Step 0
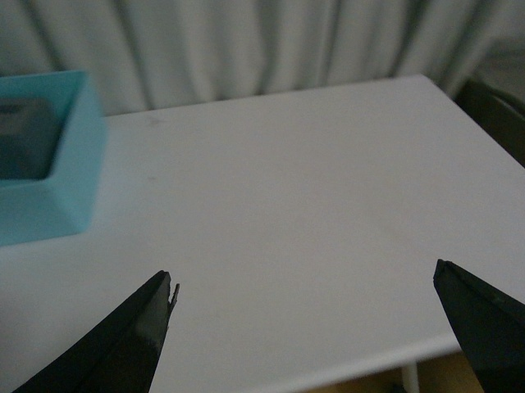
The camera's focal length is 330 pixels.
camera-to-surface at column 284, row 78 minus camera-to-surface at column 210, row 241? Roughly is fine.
About 207 millimeters
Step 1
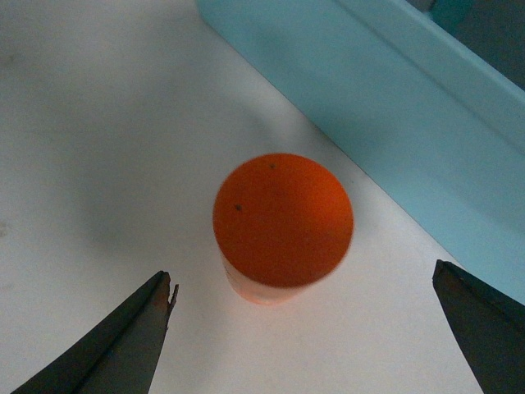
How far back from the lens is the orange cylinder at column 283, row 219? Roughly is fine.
About 103 millimeters
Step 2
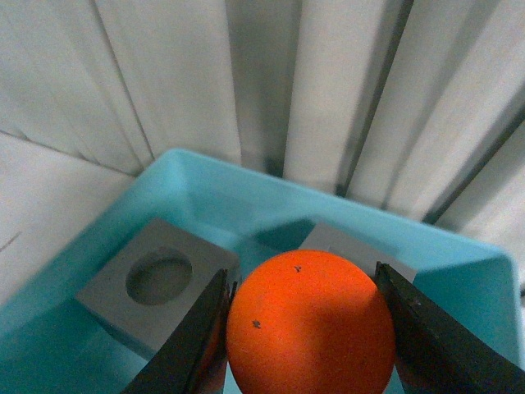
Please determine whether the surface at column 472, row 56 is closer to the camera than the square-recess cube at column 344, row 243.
Yes
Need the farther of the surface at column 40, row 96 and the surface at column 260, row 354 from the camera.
The surface at column 40, row 96
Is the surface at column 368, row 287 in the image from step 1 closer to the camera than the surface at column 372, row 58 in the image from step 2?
Yes
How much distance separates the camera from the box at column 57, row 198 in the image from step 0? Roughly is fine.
About 360 millimeters
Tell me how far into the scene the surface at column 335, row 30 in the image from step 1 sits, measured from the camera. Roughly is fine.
About 140 millimeters
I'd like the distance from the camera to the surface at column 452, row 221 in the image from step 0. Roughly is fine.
About 433 millimeters
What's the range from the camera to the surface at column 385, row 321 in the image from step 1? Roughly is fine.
About 175 millimeters
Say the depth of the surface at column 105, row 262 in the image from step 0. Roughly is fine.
About 395 millimeters
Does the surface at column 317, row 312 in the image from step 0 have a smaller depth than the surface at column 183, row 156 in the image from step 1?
No
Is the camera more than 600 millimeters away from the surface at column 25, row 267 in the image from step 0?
No
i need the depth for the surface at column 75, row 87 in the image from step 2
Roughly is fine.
About 350 millimeters
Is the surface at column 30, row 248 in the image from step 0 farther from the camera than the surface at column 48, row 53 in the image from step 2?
Yes
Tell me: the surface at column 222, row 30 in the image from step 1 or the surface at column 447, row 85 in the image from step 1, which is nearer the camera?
The surface at column 447, row 85 in the image from step 1
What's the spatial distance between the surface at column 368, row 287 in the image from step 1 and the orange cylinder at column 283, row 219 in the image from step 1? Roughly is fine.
About 103 millimeters
